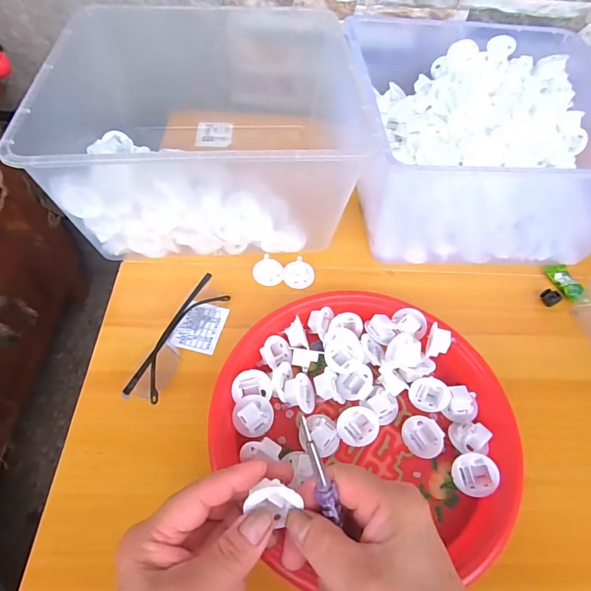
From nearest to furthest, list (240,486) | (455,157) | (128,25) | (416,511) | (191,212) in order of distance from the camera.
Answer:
(416,511) < (240,486) < (191,212) < (455,157) < (128,25)

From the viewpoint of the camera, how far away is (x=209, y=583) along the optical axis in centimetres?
19.7

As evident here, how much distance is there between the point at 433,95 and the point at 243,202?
0.926ft

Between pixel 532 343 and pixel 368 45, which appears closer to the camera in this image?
pixel 532 343

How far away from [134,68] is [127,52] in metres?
0.019

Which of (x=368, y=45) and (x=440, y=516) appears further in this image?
(x=368, y=45)

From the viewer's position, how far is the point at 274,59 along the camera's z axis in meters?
0.610

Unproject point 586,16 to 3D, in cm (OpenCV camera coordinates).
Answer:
(37.9, -36.4, 52.9)

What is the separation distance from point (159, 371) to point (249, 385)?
3.33 inches

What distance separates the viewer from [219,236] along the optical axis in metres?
0.412

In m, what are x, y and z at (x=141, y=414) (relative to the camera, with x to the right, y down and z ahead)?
(-0.129, 0.100, 0.340)

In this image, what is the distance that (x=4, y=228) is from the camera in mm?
690

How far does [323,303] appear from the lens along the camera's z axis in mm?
388

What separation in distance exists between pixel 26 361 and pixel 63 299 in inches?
6.33

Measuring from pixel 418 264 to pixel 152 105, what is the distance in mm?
430

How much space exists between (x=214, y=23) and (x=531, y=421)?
0.632m

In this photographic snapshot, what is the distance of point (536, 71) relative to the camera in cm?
50.4

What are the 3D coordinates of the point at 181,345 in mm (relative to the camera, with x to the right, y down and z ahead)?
(-105, 46, 371)

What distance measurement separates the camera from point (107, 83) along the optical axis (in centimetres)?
50.3

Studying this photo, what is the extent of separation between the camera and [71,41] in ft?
1.370

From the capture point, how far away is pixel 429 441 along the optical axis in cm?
32.4

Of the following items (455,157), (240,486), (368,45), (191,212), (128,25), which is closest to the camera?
(240,486)

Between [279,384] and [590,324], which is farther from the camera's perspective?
[590,324]
